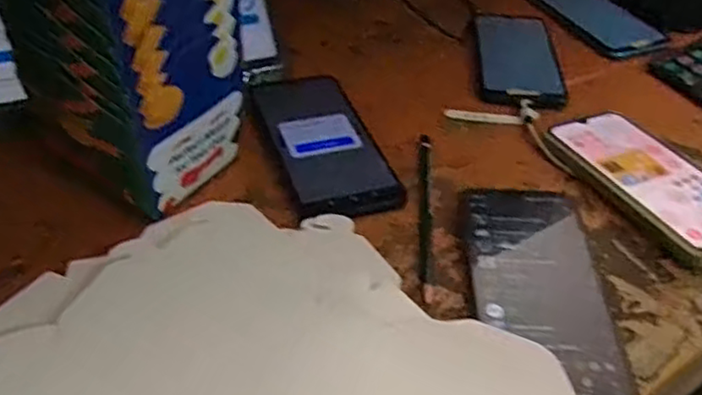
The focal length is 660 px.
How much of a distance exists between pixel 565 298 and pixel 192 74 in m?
0.258

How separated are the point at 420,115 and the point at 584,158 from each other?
5.31 inches

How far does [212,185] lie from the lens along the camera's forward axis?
18.34 inches

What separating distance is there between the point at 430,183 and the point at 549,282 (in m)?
0.117

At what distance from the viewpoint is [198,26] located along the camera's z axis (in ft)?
1.263

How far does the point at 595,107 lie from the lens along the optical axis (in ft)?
1.826

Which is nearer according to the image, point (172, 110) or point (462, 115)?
point (172, 110)

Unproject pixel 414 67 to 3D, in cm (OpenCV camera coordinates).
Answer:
(5.8, -11.9, 60.6)

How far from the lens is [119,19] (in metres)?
0.337

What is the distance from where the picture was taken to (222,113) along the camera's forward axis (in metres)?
0.448

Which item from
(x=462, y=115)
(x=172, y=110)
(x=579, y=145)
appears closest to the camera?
(x=172, y=110)

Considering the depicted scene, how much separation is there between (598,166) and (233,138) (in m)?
0.263

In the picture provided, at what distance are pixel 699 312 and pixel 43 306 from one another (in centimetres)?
37.7

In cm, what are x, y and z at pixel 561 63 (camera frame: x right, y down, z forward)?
(19.4, -12.4, 61.1)

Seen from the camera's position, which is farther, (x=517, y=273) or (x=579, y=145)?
(x=579, y=145)

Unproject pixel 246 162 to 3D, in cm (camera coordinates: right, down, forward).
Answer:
(-7.7, -2.5, 48.4)

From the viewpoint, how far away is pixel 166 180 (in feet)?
1.383

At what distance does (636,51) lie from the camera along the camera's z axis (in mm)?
640

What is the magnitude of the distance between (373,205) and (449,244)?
57 mm

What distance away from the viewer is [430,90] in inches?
22.71

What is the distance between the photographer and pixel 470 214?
0.441 meters

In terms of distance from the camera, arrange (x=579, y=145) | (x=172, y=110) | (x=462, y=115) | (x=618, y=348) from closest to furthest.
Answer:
(x=618, y=348) < (x=172, y=110) < (x=579, y=145) < (x=462, y=115)

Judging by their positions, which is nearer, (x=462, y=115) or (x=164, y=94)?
(x=164, y=94)
